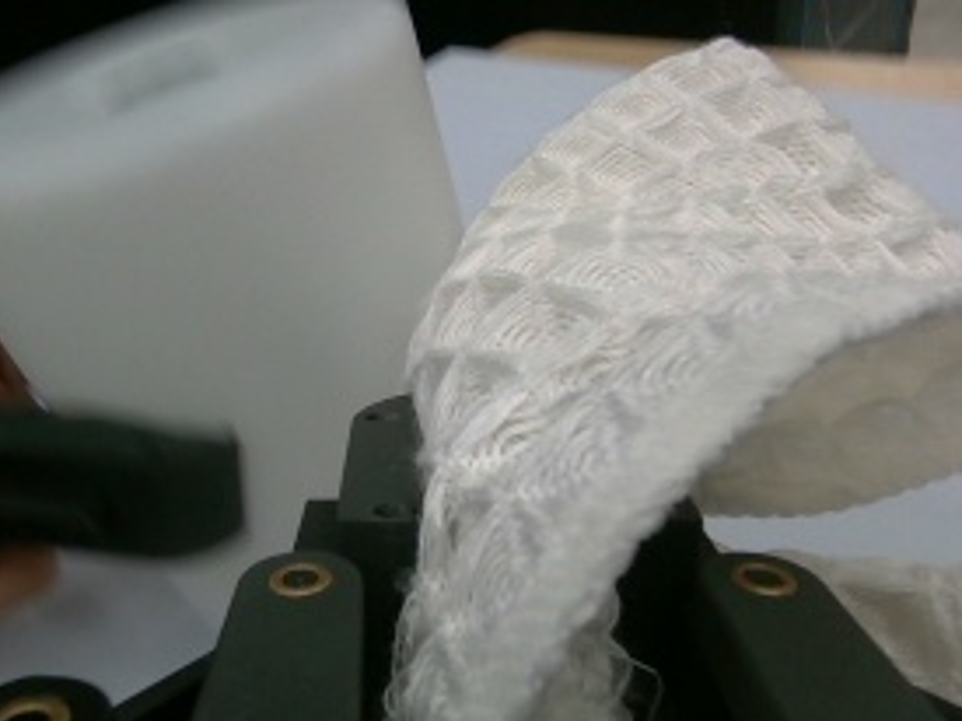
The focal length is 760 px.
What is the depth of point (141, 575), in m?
0.252
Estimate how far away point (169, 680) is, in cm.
7.0
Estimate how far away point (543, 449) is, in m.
0.074
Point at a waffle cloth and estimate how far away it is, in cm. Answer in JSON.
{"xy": [722, 330], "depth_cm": 7.2}
